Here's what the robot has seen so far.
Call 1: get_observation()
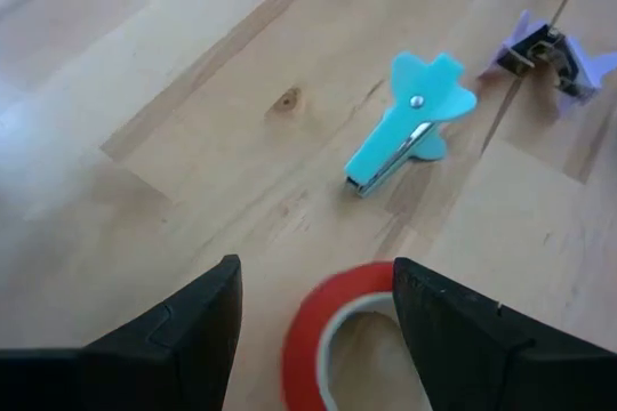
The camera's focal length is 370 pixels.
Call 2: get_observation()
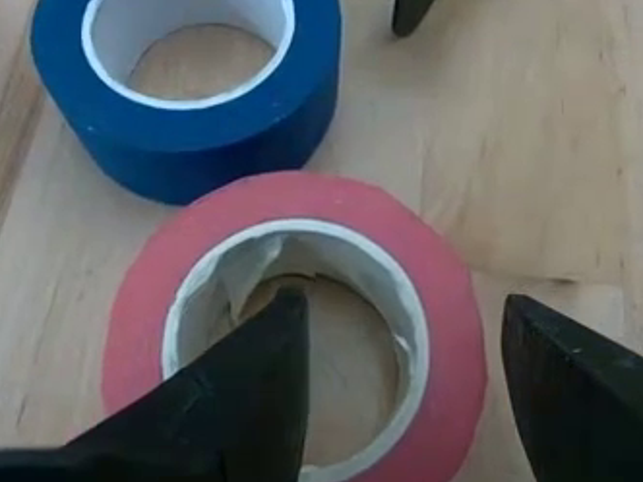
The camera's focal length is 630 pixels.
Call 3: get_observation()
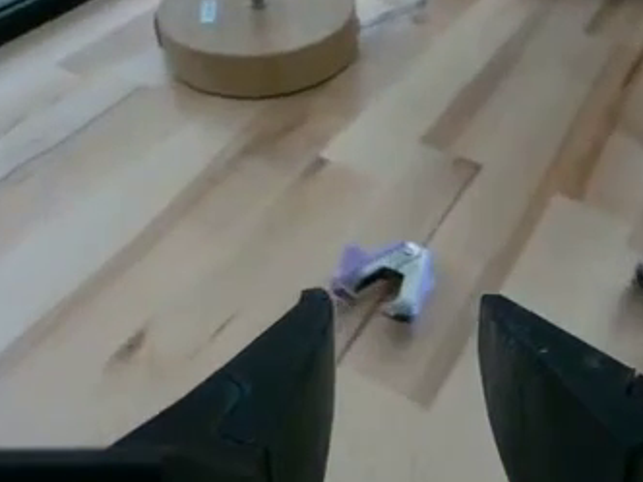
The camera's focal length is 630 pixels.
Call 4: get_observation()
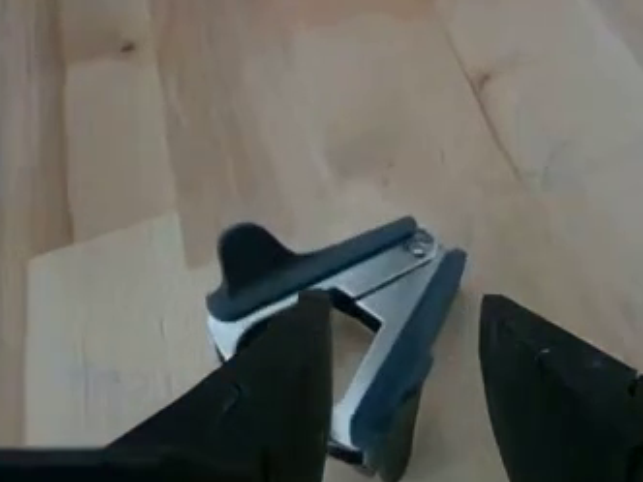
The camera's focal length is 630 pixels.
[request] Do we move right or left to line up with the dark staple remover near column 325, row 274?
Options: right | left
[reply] left
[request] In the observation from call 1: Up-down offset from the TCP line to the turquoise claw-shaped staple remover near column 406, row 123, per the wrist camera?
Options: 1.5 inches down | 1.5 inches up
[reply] 1.5 inches up
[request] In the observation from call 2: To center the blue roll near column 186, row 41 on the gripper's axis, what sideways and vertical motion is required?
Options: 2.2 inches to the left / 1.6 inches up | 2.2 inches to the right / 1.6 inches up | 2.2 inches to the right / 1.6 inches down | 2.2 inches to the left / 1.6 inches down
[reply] 2.2 inches to the left / 1.6 inches up
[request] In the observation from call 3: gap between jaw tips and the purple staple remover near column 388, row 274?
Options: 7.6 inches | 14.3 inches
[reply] 7.6 inches
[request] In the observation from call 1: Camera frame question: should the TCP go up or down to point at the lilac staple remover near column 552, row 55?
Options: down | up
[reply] up
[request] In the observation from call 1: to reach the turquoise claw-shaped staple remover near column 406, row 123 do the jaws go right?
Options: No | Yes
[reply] Yes
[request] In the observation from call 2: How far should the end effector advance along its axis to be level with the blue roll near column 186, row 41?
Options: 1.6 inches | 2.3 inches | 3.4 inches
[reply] 3.4 inches
